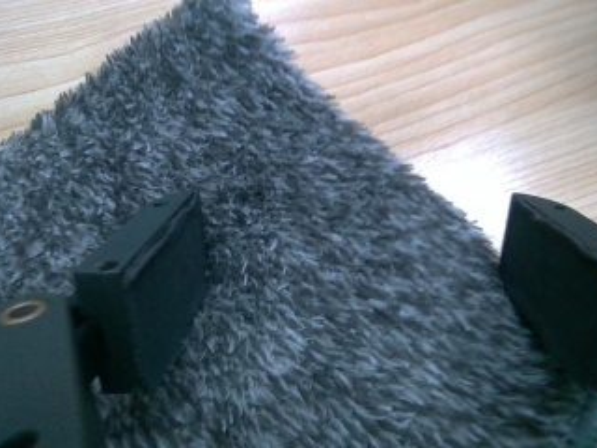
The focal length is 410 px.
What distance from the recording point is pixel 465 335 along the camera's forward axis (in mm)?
84

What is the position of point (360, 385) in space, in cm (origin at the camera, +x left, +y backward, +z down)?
(-1.3, -8.0, 3.2)

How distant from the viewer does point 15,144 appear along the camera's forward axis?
0.10 metres

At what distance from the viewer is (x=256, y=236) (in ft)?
0.31

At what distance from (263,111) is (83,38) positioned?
0.08 m

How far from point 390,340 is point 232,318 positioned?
34mm

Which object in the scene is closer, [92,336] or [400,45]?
[92,336]

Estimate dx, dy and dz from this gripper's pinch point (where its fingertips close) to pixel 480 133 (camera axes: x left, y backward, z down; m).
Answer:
(-0.049, -0.025, -0.026)

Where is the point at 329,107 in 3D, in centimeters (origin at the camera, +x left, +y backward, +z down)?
(-0.9, -11.4, -3.3)

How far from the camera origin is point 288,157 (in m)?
0.10

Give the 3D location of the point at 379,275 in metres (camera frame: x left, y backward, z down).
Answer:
(-0.018, -0.090, 0.012)

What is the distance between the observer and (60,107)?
0.11m

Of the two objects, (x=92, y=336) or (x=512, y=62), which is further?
(x=512, y=62)

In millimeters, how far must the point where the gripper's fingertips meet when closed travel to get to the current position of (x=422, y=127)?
48

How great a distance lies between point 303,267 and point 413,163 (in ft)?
0.19

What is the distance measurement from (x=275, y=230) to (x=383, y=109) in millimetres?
67

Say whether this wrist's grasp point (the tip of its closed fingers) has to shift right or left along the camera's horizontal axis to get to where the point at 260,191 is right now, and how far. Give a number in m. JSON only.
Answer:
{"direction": "left", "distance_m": 0.022}

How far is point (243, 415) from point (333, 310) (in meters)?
0.03

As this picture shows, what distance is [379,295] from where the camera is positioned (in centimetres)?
8.8

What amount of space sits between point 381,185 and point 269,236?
0.03m

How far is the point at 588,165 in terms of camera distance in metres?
0.13

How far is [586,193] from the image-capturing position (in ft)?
0.40

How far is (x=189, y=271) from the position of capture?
0.277 feet

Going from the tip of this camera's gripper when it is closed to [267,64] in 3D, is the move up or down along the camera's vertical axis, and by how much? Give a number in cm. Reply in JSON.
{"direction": "up", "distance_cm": 4.3}

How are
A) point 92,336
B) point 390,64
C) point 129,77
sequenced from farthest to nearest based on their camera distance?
1. point 390,64
2. point 129,77
3. point 92,336

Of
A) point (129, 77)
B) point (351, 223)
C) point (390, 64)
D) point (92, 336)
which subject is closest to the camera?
point (92, 336)

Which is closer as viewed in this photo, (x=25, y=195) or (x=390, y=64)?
(x=25, y=195)
